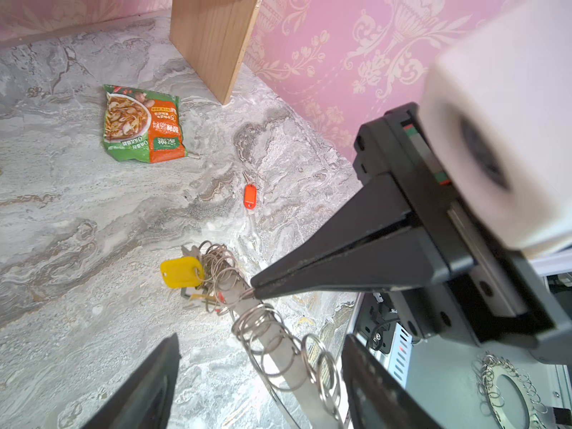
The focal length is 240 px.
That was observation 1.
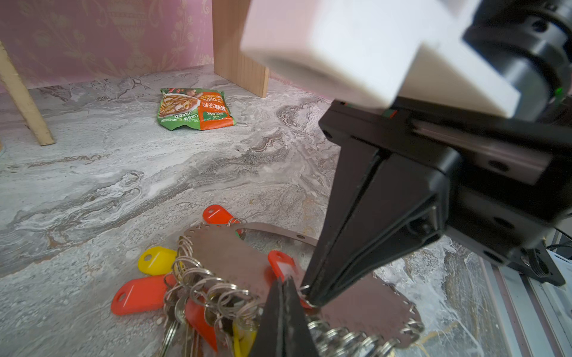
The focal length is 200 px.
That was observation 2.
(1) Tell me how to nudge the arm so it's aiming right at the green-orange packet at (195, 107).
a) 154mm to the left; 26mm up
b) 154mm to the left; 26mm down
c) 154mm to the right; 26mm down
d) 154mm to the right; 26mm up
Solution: a)
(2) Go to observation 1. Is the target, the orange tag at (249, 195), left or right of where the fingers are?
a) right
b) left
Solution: b)
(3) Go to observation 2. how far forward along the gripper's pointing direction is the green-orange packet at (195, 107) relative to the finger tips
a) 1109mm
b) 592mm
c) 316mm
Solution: c)
